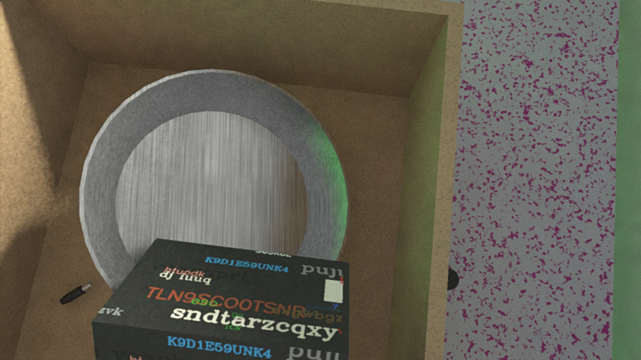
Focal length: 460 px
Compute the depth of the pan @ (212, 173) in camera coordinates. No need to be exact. The depth is 445 millimetres.
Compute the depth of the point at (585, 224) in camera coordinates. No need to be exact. The depth is 499 millimetres.
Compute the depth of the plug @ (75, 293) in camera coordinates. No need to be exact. The depth is 472 millimetres.
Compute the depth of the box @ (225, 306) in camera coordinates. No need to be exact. The depth is 283 millimetres.
